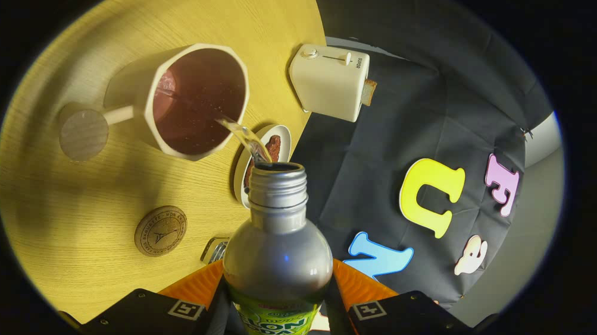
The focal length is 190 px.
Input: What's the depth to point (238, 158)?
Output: 34.6 cm
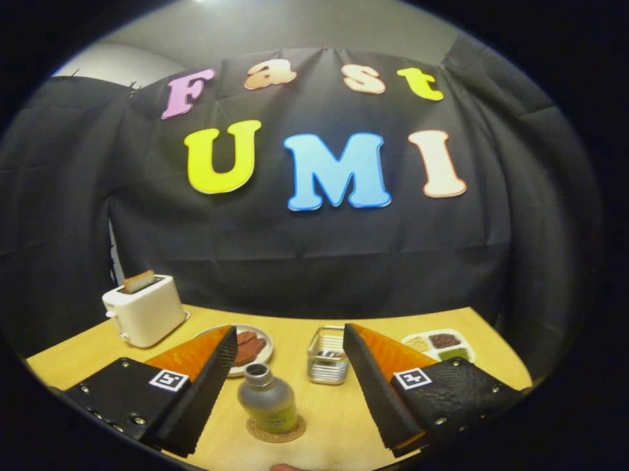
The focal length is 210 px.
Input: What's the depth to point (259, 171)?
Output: 67.7 cm
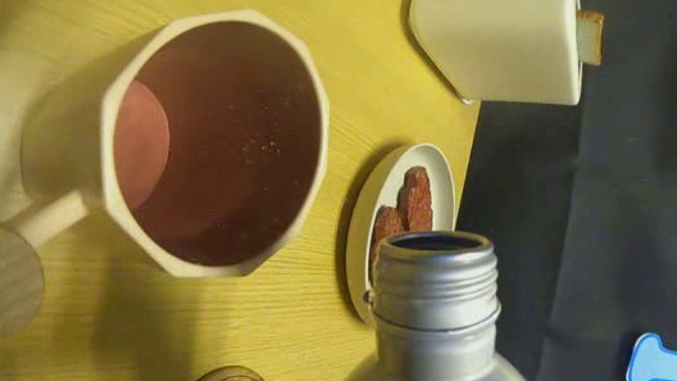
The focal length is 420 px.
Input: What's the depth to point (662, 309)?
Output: 49.8 cm
